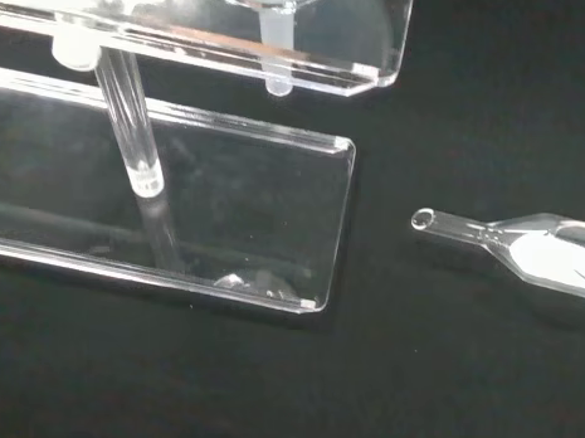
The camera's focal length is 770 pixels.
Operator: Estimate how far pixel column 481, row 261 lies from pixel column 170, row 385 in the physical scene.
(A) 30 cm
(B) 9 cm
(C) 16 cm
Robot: (C) 16 cm
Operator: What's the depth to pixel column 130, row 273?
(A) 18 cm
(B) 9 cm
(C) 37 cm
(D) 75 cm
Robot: (C) 37 cm
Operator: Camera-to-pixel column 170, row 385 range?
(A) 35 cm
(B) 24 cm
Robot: (A) 35 cm
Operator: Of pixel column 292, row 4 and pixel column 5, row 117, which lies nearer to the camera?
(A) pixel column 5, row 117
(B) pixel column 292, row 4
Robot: (B) pixel column 292, row 4
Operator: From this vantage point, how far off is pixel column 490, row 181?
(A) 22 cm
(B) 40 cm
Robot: (B) 40 cm
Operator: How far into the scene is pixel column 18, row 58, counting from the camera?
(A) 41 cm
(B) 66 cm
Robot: (A) 41 cm
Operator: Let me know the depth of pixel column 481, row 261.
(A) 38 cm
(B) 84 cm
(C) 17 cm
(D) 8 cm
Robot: (A) 38 cm
